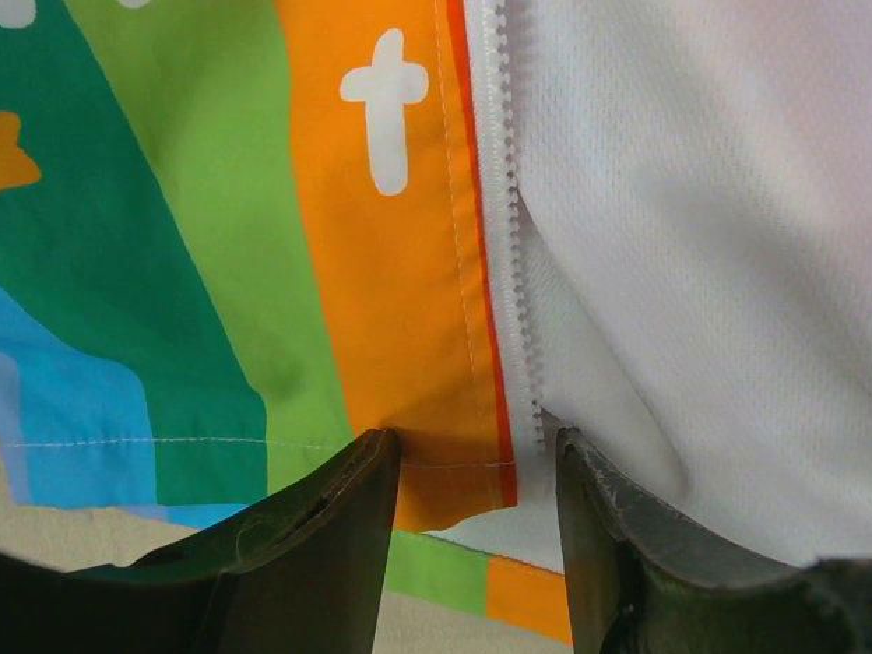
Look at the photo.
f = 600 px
With 4 cm more along my pointing direction, would I still be short of the zipper teeth at (509,250)? Yes or no? no
What lateral correction lines the TCP up with the zipper teeth at (509,250) in centimetres? Just the number. Count right as positive. +0.8
